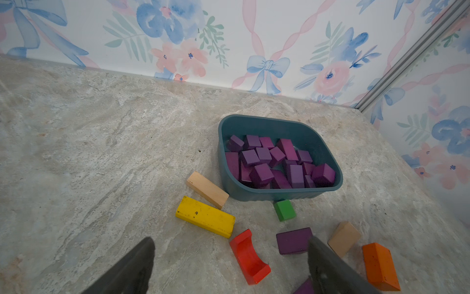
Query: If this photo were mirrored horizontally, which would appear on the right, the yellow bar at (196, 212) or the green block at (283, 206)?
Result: the yellow bar
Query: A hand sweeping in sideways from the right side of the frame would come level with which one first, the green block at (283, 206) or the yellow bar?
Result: the green block
